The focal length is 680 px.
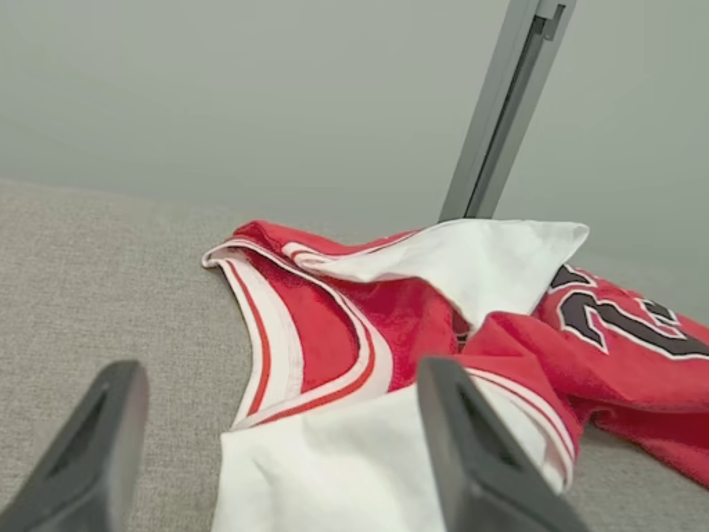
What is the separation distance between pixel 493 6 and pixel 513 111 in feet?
0.38

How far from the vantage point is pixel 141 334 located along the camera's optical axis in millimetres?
291

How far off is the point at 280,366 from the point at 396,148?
0.51 meters

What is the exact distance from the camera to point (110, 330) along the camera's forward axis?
11.40 inches

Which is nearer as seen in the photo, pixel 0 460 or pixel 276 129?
pixel 0 460

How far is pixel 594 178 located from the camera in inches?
32.32

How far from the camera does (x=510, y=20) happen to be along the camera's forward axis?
2.354 ft

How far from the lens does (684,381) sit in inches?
11.40

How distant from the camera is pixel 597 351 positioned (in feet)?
1.00

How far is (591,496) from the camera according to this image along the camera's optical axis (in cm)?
26.2

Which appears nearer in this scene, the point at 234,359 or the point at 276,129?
the point at 234,359

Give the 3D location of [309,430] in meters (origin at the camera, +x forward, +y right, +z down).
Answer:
(0.202, -0.014, 0.049)

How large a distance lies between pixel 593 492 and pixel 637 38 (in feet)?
2.01

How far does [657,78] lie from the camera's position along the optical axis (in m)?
0.77

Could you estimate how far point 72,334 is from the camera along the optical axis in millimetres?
280

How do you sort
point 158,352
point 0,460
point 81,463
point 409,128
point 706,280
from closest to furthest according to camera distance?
point 81,463, point 0,460, point 158,352, point 706,280, point 409,128

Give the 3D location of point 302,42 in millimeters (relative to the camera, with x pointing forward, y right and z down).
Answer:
(694, -53, -220)

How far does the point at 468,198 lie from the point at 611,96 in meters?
0.18

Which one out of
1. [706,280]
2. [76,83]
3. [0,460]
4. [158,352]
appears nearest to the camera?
[0,460]

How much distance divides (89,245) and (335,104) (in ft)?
1.37

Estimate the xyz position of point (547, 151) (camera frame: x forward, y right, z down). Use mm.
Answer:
(798, 214, -127)

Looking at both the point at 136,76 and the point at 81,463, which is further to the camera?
the point at 136,76

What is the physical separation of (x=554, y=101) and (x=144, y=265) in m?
0.56
